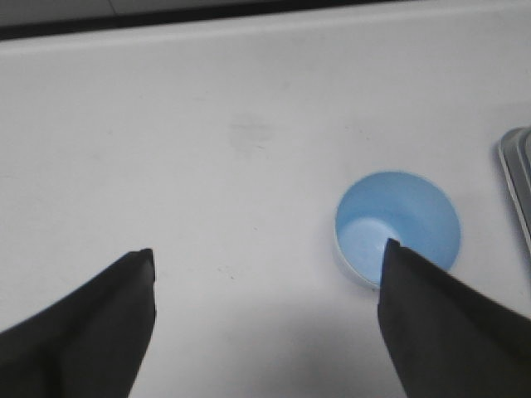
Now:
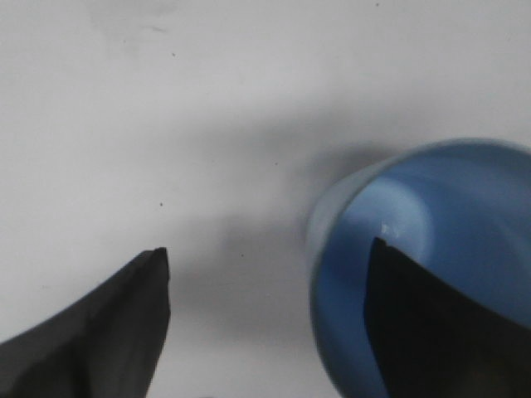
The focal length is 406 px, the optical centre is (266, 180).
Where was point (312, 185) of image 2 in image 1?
[332, 223]
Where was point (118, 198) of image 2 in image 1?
[230, 226]
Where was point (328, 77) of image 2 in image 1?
[339, 170]
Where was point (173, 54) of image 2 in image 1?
[262, 159]
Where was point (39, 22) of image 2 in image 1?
[200, 145]
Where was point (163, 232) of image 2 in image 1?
[252, 245]
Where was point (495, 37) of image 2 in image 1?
[424, 153]
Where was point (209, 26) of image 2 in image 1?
[280, 147]
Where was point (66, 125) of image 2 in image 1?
[208, 190]
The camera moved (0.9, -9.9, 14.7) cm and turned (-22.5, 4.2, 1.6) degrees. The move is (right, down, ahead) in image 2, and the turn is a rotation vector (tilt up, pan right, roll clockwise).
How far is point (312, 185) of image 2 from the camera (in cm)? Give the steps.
In image 1: (332, 223)
Lens distortion: small
With the camera's turn undone = (332, 223) rotated by (22.5, -4.2, -1.6) degrees = (302, 59)
Parallax in y = 59 - 185 = -126 px
Pixels from centre = 59 - 180 = -121 px
Depth = (focal length * move down - pixels from centre * move ahead) / parallax = (406 * (-9.9) - (-121) * 14.7) / (-126) = (-4019.4 - (-1778.7)) / (-126) = -2240.7 / (-126) = 17.8 cm
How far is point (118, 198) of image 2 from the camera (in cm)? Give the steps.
In image 1: (230, 226)
Lens distortion: small
With the camera's turn undone = (230, 226) rotated by (22.5, -4.2, -1.6) degrees = (197, 64)
Parallax in y = 64 - 198 = -134 px
Pixels from centre = 64 - 180 = -116 px
Depth = (focal length * move down - pixels from centre * move ahead) / parallax = (406 * (-9.9) - (-116) * 14.7) / (-134) = (-4019.4 - (-1705.2)) / (-134) = -2314.2 / (-134) = 17.3 cm
